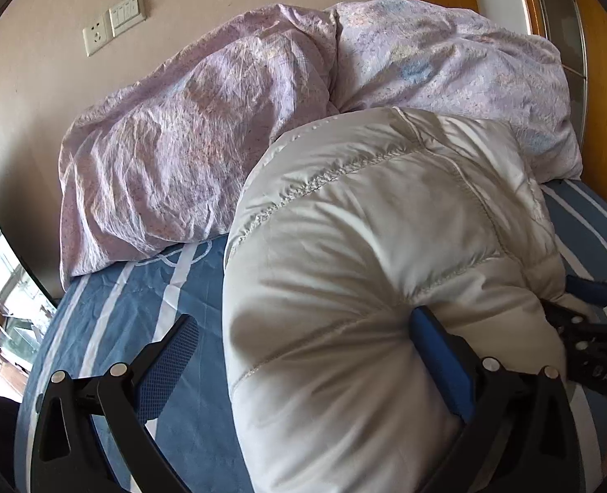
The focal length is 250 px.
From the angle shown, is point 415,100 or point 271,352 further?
point 415,100

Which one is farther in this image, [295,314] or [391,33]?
[391,33]

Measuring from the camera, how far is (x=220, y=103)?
286 millimetres

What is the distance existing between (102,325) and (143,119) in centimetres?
31.3

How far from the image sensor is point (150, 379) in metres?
0.066

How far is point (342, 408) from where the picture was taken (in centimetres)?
7.6

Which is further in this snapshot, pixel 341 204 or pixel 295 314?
pixel 341 204

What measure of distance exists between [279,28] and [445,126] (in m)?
0.288

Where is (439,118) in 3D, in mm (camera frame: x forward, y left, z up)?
(165, -110, 104)

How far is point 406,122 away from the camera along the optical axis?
16.0cm

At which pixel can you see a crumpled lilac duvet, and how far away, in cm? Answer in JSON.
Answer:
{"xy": [181, 138], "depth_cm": 28.6}

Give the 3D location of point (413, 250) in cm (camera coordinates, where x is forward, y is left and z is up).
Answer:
(11.0, -5.1, -0.2)

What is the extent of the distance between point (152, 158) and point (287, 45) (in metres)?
0.244

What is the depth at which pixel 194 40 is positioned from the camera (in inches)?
12.29

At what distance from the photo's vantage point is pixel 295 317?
104mm

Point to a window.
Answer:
(0,283)

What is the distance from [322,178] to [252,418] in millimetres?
127

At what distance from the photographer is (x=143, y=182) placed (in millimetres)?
304

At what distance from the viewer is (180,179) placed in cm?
29.8
